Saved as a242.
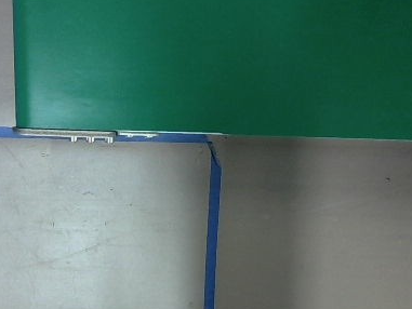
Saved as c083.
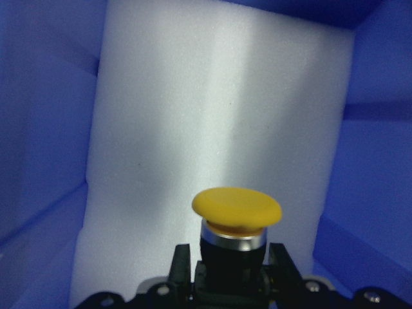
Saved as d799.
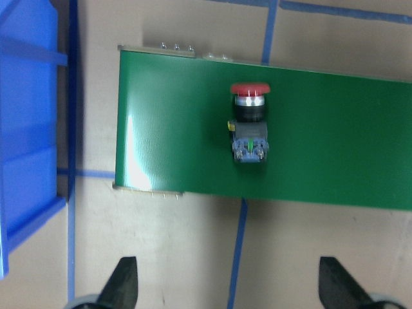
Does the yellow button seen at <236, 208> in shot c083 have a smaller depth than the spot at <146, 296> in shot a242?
Yes
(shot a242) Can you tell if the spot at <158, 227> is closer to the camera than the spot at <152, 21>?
No
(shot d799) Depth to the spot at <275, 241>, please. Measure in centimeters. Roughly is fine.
43 centimeters
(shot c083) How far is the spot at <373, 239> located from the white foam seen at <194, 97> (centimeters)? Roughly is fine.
14 centimeters
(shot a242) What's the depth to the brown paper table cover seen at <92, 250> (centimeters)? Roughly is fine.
47 centimeters
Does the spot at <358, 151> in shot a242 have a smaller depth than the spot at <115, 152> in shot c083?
No
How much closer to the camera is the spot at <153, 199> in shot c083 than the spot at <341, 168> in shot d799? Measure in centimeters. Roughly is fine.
13 centimeters
